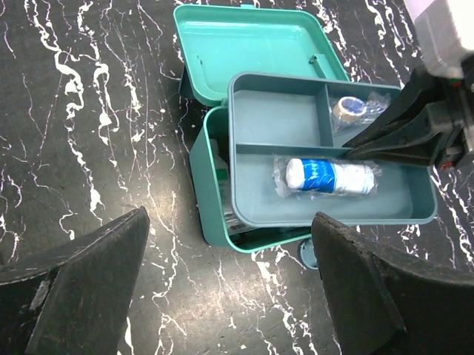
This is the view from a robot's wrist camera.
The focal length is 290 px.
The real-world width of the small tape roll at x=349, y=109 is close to 30 mm.
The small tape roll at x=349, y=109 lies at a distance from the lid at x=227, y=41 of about 190 mm.
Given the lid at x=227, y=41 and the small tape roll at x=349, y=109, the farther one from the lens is the lid.
